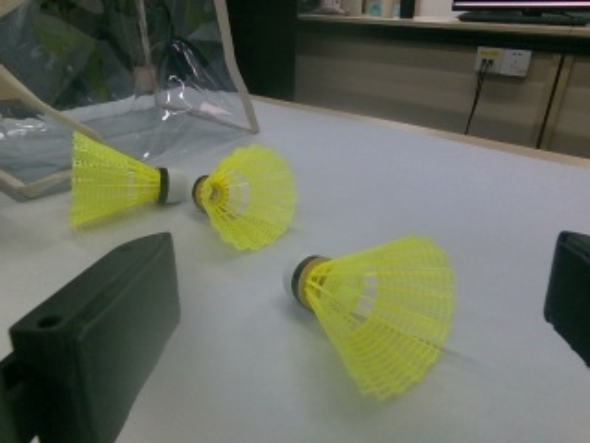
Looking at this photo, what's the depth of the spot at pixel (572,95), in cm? 122.9 cm.
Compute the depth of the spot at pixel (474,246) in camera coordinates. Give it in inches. 9.9 in.
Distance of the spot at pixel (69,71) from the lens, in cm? 35.5 cm.
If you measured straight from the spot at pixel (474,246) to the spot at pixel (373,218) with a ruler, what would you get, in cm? 7.2 cm.
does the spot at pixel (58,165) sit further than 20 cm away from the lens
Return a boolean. True
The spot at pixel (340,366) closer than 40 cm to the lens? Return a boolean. True
